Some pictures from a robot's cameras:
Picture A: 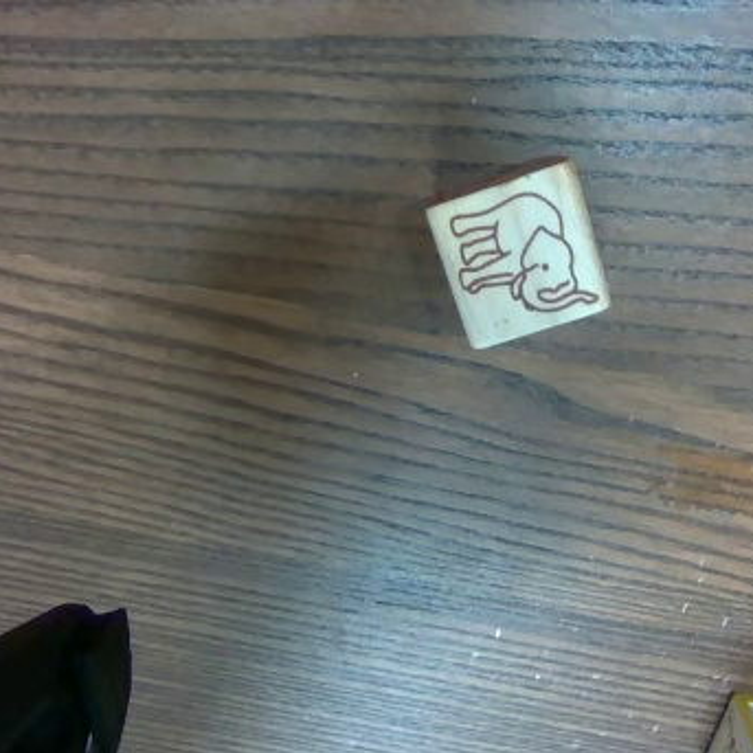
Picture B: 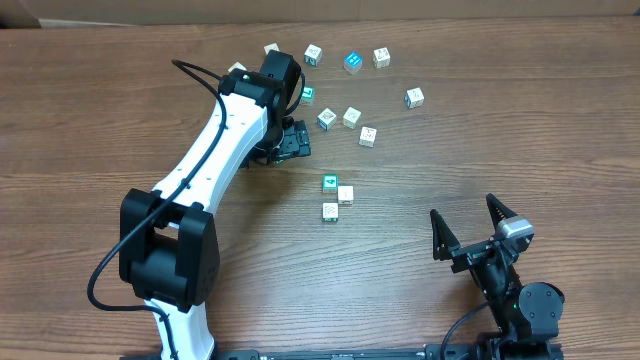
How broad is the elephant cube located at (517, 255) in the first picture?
0.03 metres.
